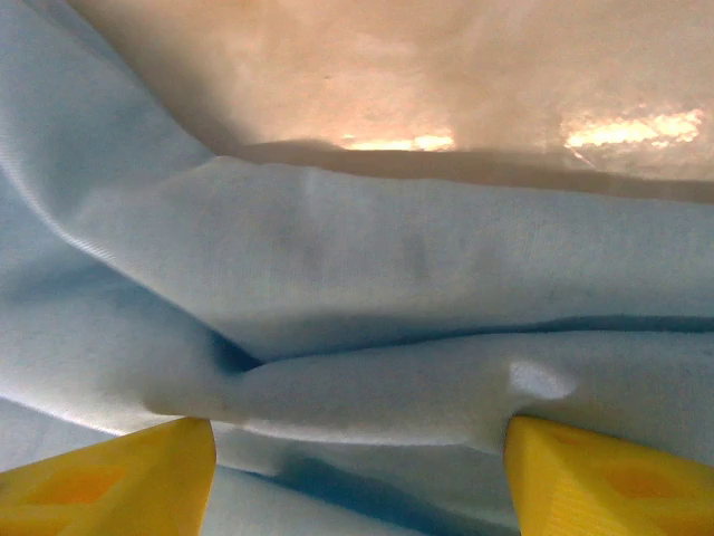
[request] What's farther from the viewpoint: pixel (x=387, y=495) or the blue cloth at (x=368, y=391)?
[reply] Pixel (x=387, y=495).
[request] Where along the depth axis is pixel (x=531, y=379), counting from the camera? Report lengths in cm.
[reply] Approximately 8.4 centimetres.
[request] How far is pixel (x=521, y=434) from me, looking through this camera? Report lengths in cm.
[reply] Approximately 8.5 centimetres.
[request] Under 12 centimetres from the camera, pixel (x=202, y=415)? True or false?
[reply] True.
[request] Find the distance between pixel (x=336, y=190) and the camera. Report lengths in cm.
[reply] Approximately 9.8 centimetres.
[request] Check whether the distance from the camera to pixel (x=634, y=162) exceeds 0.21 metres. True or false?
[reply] False.
